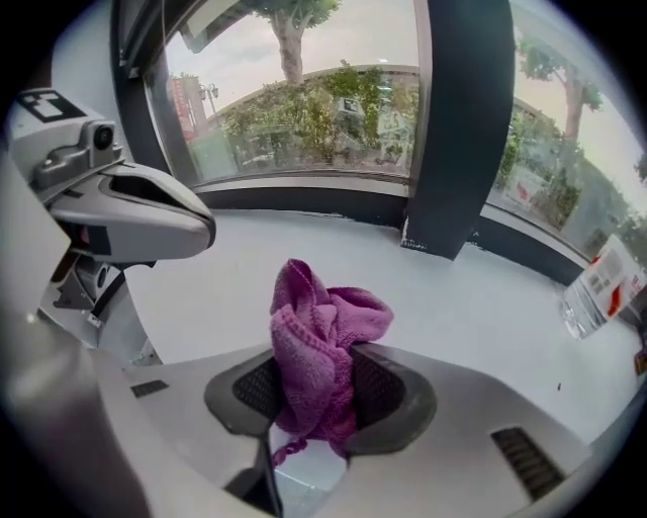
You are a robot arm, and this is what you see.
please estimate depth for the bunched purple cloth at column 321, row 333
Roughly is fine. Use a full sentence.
Seen from the camera, the bunched purple cloth at column 321, row 333 lies at a depth of 8 centimeters.
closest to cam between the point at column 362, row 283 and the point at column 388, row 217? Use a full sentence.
Checking the point at column 362, row 283 against the point at column 388, row 217, the one with less depth is the point at column 362, row 283.
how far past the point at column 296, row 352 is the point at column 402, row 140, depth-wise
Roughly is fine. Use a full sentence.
The distance from the camera to the point at column 402, row 140 exceeds that to the point at column 296, row 352 by 13 centimeters.
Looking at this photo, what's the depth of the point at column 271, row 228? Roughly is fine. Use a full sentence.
The depth at the point at column 271, row 228 is 25 centimeters.
